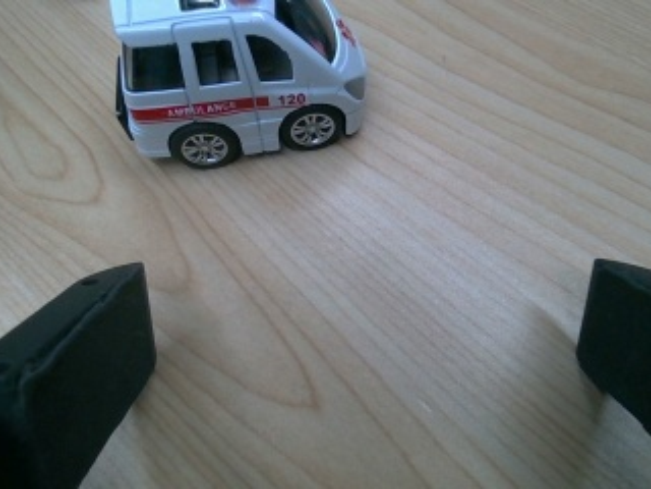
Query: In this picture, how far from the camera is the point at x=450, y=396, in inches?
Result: 3.7
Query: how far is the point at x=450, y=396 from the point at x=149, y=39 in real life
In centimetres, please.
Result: 10.1
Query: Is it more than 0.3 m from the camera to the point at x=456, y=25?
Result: Nope.
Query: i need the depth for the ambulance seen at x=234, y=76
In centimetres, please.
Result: 10.3
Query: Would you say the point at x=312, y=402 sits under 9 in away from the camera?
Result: Yep.
